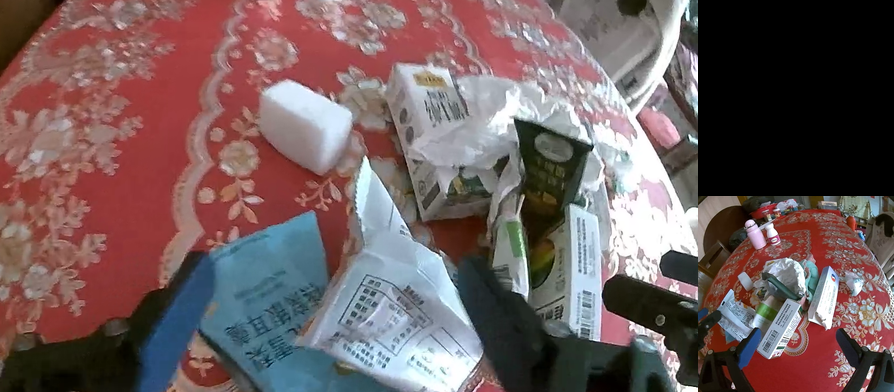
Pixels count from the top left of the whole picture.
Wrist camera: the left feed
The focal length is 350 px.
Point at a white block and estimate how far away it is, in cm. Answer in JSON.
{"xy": [306, 125], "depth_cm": 20.7}
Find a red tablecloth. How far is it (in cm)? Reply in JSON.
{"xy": [125, 115], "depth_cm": 24.4}
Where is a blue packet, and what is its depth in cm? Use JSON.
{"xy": [272, 331], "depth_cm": 15.1}
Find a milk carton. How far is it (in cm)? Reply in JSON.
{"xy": [427, 110], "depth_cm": 22.4}
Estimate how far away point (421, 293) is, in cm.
11.8
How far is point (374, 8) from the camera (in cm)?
38.3
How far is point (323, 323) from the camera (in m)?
0.102
